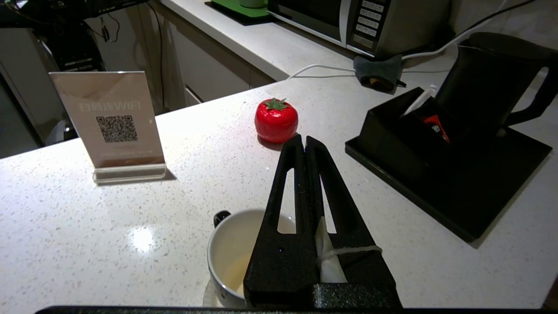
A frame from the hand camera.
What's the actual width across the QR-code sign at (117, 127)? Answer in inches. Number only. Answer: 1.8
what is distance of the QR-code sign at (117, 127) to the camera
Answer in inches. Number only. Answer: 15.1
